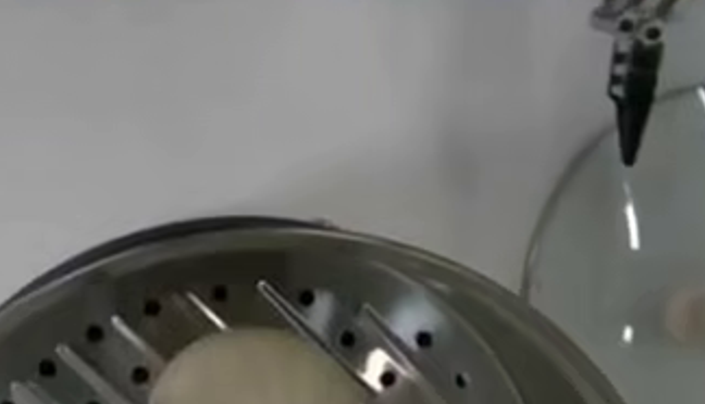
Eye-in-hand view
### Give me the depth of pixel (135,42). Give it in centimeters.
Somewhere near 41.5 centimeters.

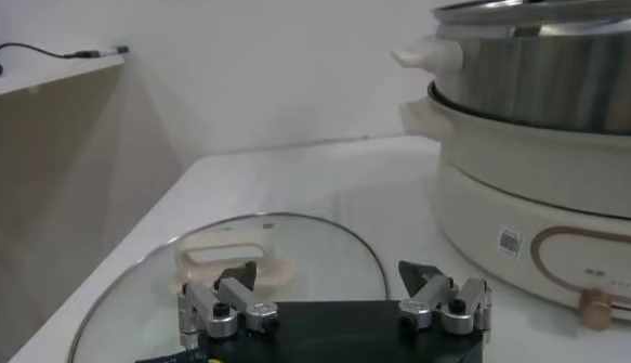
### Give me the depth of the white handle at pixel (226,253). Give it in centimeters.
Somewhere near 31.6 centimeters.

